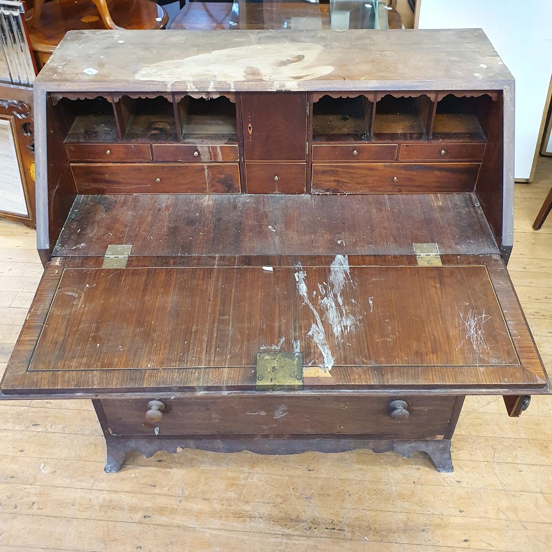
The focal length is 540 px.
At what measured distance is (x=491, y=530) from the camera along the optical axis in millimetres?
1769

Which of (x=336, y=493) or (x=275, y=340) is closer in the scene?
(x=275, y=340)

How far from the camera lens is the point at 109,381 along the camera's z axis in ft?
4.65

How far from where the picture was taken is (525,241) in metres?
2.87

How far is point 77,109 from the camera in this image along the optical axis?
1.93 metres

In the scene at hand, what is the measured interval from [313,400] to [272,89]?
38.0 inches

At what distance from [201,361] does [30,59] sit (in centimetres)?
185

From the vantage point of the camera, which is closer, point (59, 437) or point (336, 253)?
point (336, 253)

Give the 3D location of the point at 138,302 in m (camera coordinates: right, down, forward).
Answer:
(-0.40, 0.08, 1.59)

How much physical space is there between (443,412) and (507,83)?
1.04 metres

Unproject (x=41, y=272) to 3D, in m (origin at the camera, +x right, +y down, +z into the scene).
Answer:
(-1.19, -0.02, 2.75)

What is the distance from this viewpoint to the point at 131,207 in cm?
187

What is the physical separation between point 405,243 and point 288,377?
63cm

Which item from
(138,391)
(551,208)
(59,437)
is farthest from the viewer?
(551,208)

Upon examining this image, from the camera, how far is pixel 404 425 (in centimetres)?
177

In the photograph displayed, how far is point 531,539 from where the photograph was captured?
1.75 meters

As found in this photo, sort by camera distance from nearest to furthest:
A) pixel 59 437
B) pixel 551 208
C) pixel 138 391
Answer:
pixel 138 391, pixel 59 437, pixel 551 208

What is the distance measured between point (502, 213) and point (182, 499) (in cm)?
144

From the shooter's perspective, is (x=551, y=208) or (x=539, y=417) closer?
(x=539, y=417)

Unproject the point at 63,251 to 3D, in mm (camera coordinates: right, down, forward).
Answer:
(-681, -79, 1732)

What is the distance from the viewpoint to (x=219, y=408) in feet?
5.59

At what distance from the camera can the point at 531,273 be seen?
106 inches

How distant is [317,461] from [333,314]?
0.72m
